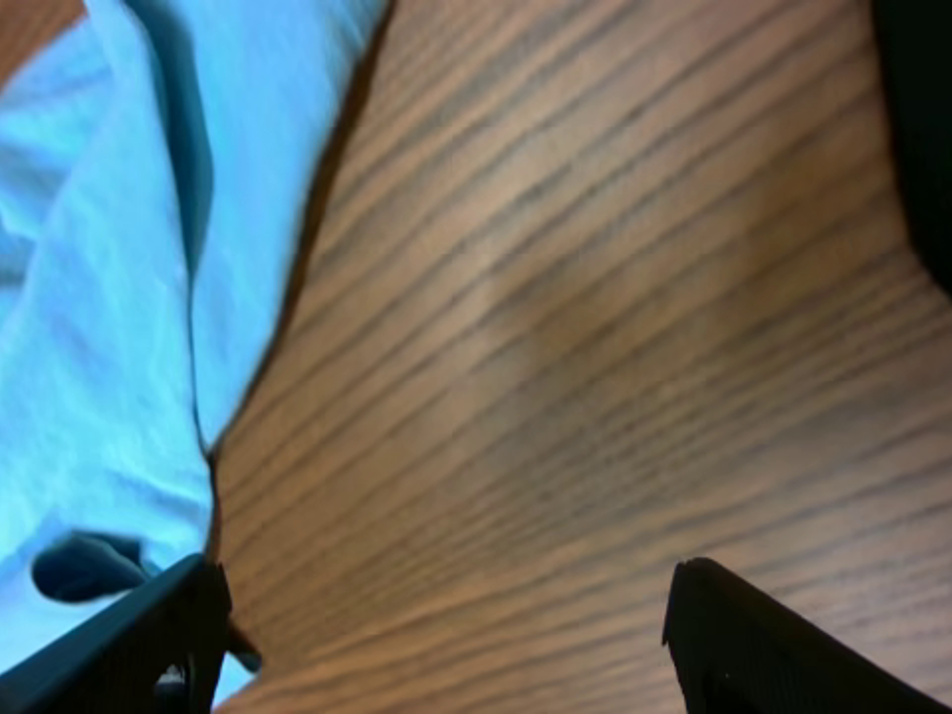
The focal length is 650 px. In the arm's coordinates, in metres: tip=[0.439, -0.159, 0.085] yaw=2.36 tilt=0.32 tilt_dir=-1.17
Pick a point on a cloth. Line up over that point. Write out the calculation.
Cloth: at (116, 195)
Spot straight below the gripper: (544, 385)
Offset right in the image ≈ -0.129 m
Offset up in the image ≈ 0.049 m
Image right, in the arm's axes = (cos(yaw), sin(yaw)) = (cos(2.36), sin(2.36)) = (-0.710, 0.704)
Image up, in the arm's axes = (-sin(yaw), cos(yaw)) = (-0.704, -0.710)
Move = offset right × image right + offset up × image up = -0.129 × (-0.710, 0.704) + 0.049 × (-0.704, -0.710) = (0.057, -0.126) m
New position = tip + move = (0.439, -0.159) + (0.057, -0.126) = (0.496, -0.285) m
Length of the move = √(0.057² + (-0.126)²) = 0.138 m
Lined up before moving (within 0.02 m)? 0.138 ≥ 0.02, so no
